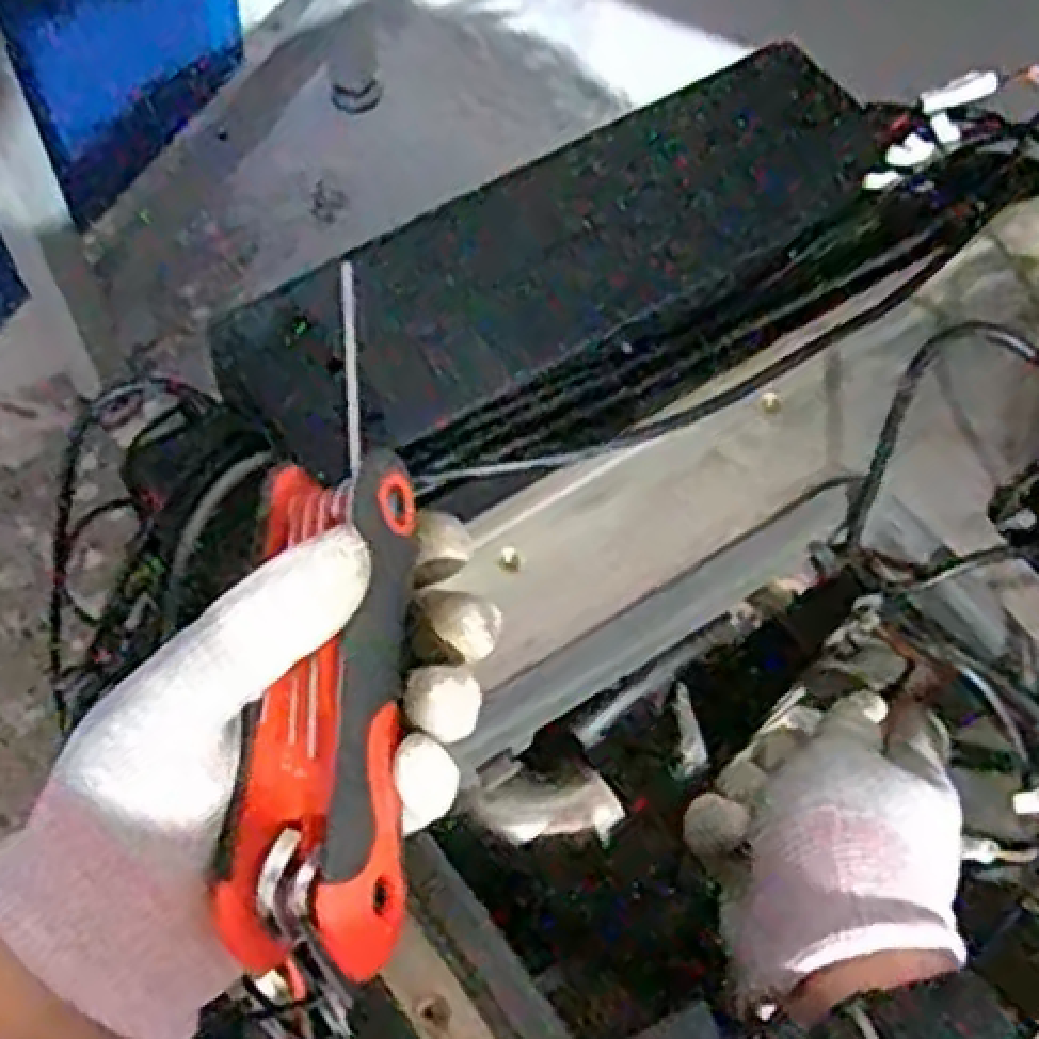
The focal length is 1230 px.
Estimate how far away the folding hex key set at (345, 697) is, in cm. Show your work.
Edge pixels: (350, 264), (323, 967)
True span ≈ 17.1 cm
Apparent span = √((350 − 323)² + (967 − 264)²) = 704 px
Depth = focal length × true span / apparent span = 1230 × 17.1 / 704 = 29.9 cm
